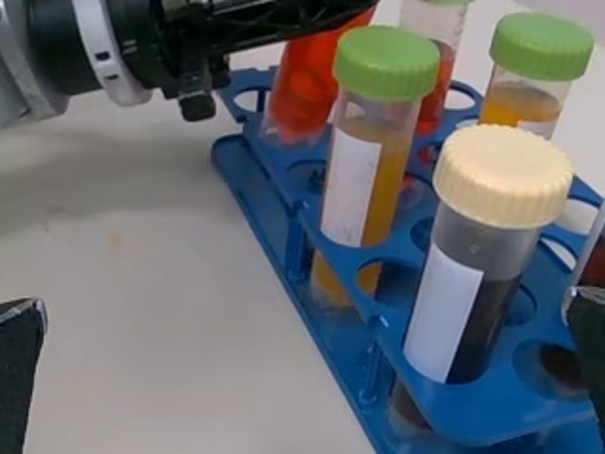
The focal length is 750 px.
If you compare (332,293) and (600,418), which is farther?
(332,293)

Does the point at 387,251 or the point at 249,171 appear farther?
the point at 249,171

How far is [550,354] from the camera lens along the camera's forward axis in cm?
26.1

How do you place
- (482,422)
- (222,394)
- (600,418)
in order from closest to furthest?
1. (600,418)
2. (482,422)
3. (222,394)

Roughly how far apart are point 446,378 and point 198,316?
0.376ft

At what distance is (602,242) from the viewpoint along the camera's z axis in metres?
0.251

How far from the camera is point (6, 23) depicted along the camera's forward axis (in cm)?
27.0

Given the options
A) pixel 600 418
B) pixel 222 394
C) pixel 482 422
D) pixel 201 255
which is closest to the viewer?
pixel 600 418

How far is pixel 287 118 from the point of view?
34.0cm

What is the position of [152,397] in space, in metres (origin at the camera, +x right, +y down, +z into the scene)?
(-0.056, 0.064, 0.272)

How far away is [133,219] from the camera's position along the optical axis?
35.6 cm

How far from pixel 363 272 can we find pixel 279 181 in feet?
0.197

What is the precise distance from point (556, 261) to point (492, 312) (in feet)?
0.282

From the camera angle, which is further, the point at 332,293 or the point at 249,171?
the point at 249,171

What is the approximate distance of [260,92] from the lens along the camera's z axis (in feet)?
1.248

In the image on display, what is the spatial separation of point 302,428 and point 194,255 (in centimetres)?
10.5

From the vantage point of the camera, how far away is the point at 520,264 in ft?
0.722

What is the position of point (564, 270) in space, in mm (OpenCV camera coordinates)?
(100, 17, 294)

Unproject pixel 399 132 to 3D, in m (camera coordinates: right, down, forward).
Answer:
(0.033, -0.032, 0.262)

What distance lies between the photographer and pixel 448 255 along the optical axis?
218mm

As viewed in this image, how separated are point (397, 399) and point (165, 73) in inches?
5.87

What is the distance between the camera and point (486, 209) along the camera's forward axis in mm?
201

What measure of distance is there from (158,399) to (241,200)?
5.15 inches
